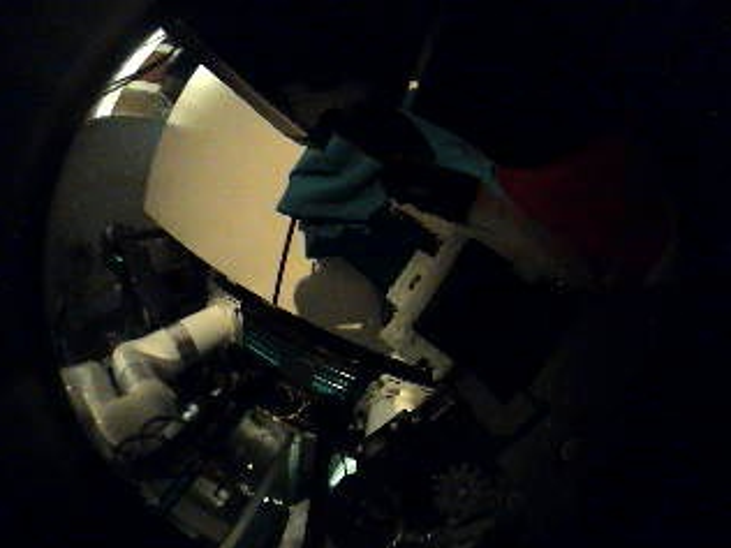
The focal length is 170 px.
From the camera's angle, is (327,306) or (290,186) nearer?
(290,186)

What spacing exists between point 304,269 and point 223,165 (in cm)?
31.6

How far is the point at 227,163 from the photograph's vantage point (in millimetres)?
266

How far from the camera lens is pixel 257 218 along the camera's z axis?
0.876 ft

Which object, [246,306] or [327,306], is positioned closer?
[327,306]

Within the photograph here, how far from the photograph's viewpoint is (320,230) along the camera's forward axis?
203 mm

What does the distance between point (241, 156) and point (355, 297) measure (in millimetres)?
353

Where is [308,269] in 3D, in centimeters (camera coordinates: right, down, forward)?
(-8.7, -0.7, 26.2)

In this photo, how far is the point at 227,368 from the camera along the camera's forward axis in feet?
1.28

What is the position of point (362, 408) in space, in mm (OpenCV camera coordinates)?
(-7, 303, 336)

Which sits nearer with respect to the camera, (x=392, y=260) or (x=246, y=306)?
(x=392, y=260)

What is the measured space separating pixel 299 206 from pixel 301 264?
112 mm

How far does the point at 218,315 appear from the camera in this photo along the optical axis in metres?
0.34

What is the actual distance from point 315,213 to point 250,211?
0.607ft

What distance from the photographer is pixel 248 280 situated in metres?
0.29

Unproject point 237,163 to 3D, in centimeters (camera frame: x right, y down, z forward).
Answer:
(-25.8, -22.3, 26.0)

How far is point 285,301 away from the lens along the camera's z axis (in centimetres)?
28.4

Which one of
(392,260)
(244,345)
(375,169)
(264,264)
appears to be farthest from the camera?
(244,345)

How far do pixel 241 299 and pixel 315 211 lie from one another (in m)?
0.33

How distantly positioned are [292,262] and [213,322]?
0.27 metres

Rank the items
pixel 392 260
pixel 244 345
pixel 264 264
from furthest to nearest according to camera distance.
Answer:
1. pixel 244 345
2. pixel 264 264
3. pixel 392 260

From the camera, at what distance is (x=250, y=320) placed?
365mm

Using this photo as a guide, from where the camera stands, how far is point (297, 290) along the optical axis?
0.27 meters
